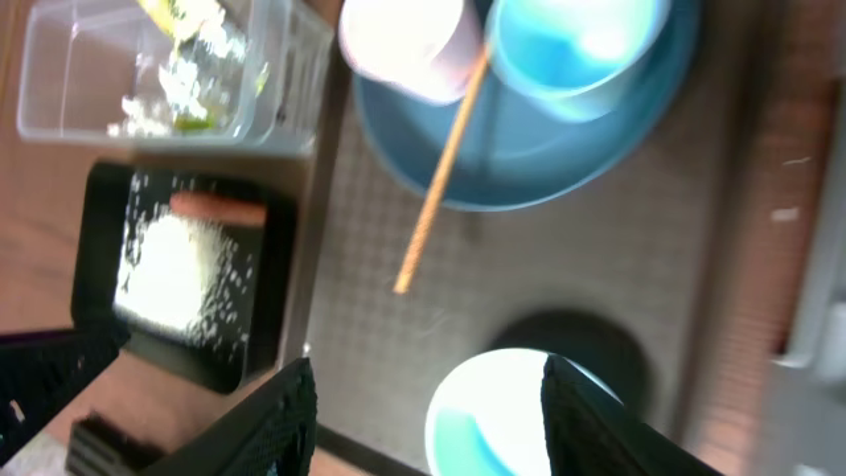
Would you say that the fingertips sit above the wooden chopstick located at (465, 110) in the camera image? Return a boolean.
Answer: False.
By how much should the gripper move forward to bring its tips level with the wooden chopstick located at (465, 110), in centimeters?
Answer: Approx. 21.1 centimeters.
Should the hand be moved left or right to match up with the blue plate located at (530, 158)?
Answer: Right.
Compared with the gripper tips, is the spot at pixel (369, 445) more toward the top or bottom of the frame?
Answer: Bottom.
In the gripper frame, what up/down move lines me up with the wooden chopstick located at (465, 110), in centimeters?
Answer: Up: 3.0 centimeters.
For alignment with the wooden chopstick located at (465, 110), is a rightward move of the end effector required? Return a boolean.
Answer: True
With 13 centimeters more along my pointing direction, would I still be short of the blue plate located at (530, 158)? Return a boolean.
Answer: True
